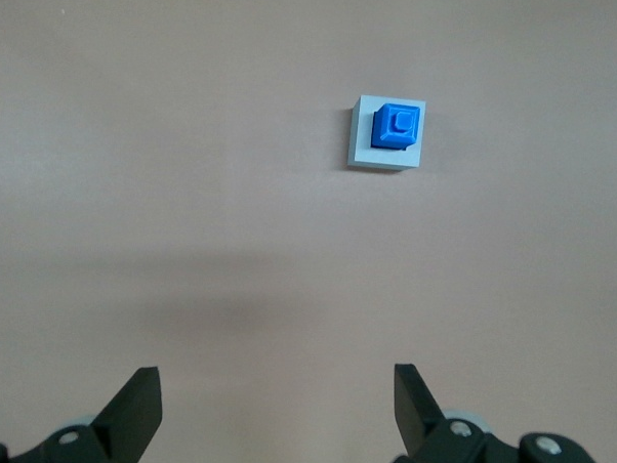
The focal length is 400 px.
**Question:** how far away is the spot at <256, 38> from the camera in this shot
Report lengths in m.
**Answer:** 0.598 m

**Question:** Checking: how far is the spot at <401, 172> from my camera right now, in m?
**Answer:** 0.624 m

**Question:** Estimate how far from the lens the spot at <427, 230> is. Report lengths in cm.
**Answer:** 63.3 cm

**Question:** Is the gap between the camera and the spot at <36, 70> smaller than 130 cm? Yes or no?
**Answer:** yes

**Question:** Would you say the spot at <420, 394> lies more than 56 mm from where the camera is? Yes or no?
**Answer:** yes

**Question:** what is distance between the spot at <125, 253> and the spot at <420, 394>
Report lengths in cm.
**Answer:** 59.6 cm

